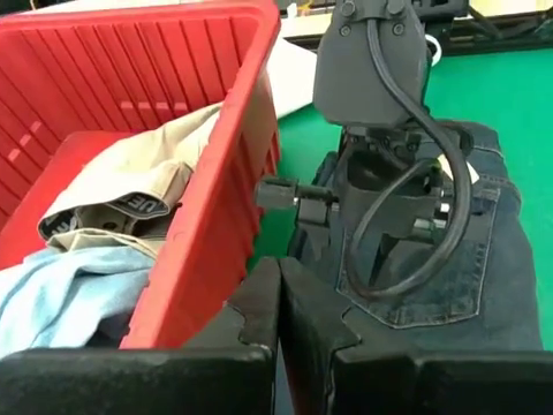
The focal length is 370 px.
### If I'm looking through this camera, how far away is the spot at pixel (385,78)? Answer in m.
Estimated at 0.197 m.

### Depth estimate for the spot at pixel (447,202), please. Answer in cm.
That's 23.6 cm.

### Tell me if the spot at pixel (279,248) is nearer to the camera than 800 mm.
yes

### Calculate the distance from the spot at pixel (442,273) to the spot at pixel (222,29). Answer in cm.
~34.6 cm

